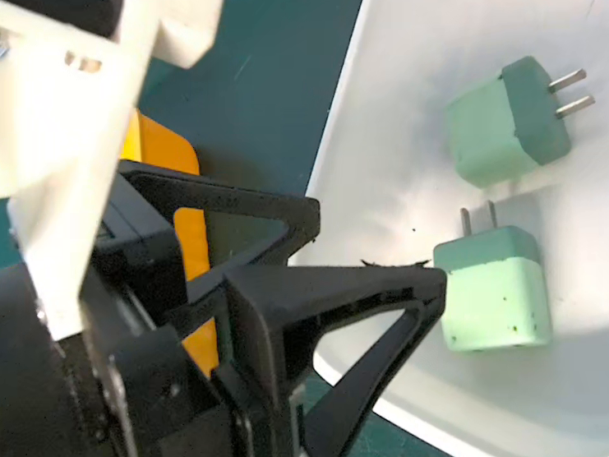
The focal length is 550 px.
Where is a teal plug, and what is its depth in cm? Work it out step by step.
Location: (506, 130)
Edges: (498, 75), (542, 164)
Span in pixels = √((542 - 498)² + (164 - 75)²) = 99 px
Actual span ≈ 4.3 cm
Depth = focal length × actual span / span in pixels = 550 × 4.3 / 99 = 23.9 cm
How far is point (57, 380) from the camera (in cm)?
11.7
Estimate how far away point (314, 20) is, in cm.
38.7
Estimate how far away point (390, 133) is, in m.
0.290
